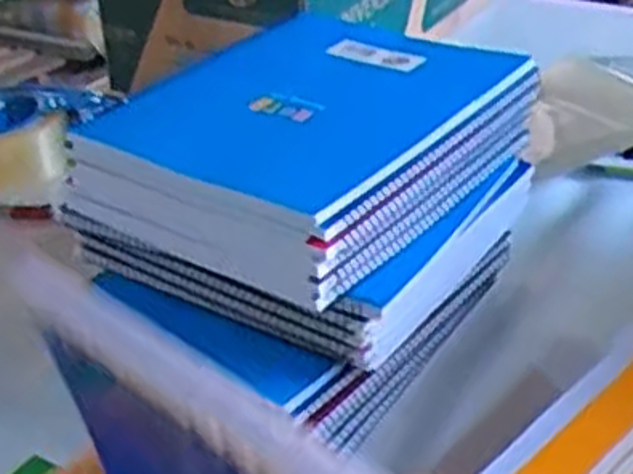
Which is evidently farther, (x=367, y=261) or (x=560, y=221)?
(x=560, y=221)

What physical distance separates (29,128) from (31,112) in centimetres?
2.6

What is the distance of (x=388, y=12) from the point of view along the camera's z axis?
44.25 inches

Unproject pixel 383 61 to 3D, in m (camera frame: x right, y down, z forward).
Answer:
(0.049, -0.128, 0.752)

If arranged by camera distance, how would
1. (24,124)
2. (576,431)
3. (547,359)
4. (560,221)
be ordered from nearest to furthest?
(576,431) → (547,359) → (560,221) → (24,124)

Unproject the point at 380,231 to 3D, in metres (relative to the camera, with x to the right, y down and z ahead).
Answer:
(0.038, -0.003, 0.606)

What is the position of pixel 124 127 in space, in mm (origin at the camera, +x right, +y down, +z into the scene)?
(-127, -73, 678)

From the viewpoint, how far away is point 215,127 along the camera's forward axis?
691 millimetres

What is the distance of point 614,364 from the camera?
0.63m

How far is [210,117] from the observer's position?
0.69m

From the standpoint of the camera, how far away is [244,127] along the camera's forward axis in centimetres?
69.8

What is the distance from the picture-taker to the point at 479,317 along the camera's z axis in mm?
760

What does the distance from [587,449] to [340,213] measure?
0.19 m

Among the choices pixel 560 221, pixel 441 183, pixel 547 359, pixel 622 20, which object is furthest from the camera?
pixel 622 20

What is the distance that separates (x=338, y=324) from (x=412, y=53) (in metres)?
0.25

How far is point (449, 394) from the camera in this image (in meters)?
0.69

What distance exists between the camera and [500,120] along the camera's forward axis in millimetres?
690

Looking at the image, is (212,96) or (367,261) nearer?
(367,261)

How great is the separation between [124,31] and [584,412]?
2.461 feet

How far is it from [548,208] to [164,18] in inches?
18.13

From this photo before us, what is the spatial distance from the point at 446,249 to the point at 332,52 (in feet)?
0.63

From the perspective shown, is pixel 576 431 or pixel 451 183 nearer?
pixel 576 431

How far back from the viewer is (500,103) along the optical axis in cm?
68.1
